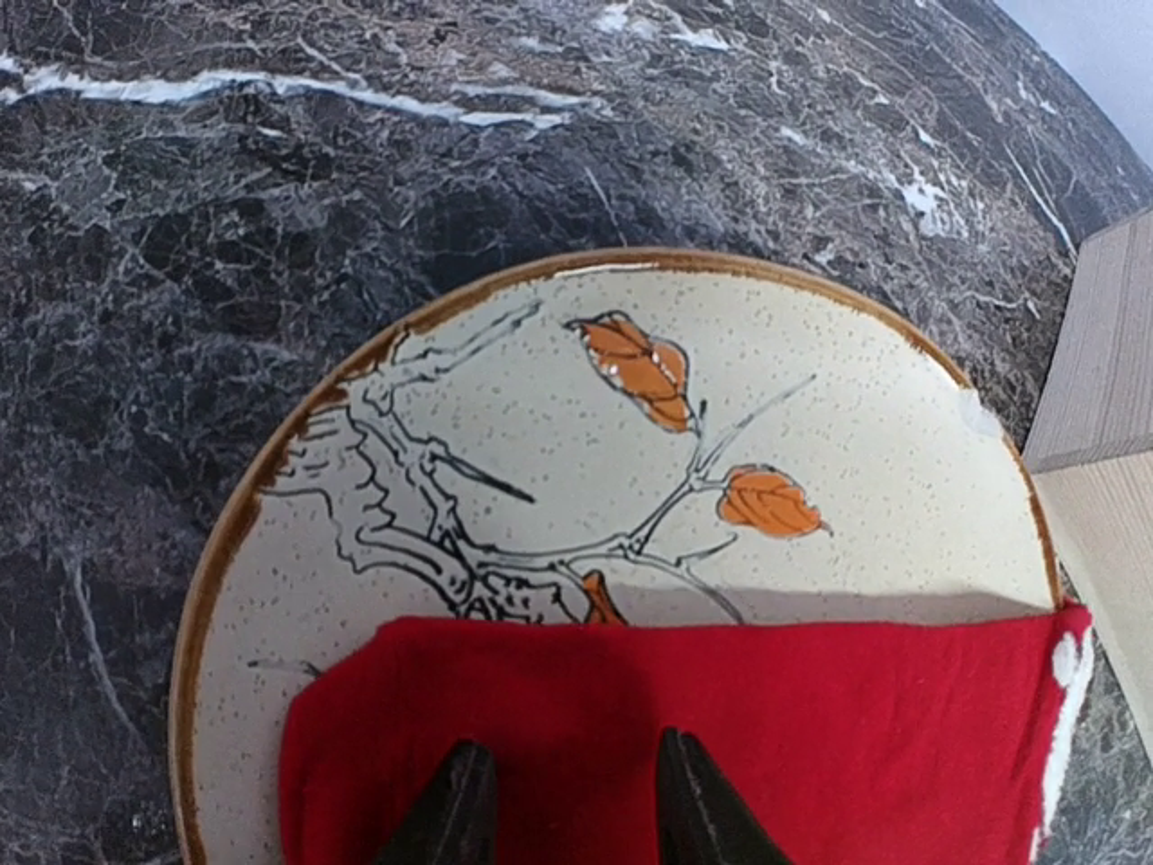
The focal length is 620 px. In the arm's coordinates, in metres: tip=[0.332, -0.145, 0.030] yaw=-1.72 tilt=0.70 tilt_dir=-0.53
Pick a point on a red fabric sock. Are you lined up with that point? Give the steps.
Red fabric sock: pixel (878, 743)
Where the gripper would land if lowered vertically: (568, 752)
Offset right in the picture ~ 0.065 m
Offset up in the picture ~ -0.008 m
Picture right, in the arm's axes = (cos(yaw), sin(yaw)) = (cos(-1.72), sin(-1.72)) = (-0.149, -0.989)
Picture up, in the arm's axes = (-sin(yaw), cos(yaw)) = (0.989, -0.149)
Move = offset right * picture right + offset up * picture up = 0.065 * (-0.149, -0.989) + (-0.008) * (0.989, -0.149) = (-0.018, -0.063) m
Goal = tip + move = (0.332, -0.145) + (-0.018, -0.063) = (0.314, -0.208) m
Distance to move = sqrt((-0.018)**2 + (-0.063)**2) = 0.066 m
Lined up (within 0.02 m)? 0.066 >= 0.02, so no
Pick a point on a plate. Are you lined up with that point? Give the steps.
Plate: pixel (618, 437)
Where the gripper would land if lowered vertically: (568, 752)
Offset right in the picture ~ 0.012 m
Offset up in the picture ~ 0.055 m
Picture right, in the arm's axes = (cos(yaw), sin(yaw)) = (cos(-1.72), sin(-1.72)) = (-0.149, -0.989)
Picture up, in the arm's axes = (-sin(yaw), cos(yaw)) = (0.989, -0.149)
Move = offset right * picture right + offset up * picture up = 0.012 * (-0.149, -0.989) + 0.055 * (0.989, -0.149) = (0.053, -0.020) m
Goal = tip + move = (0.332, -0.145) + (0.053, -0.020) = (0.385, -0.165) m
Distance to move = sqrt(0.053**2 + (-0.020)**2) = 0.057 m
Lined up (within 0.02 m)? 0.057 >= 0.02, so no
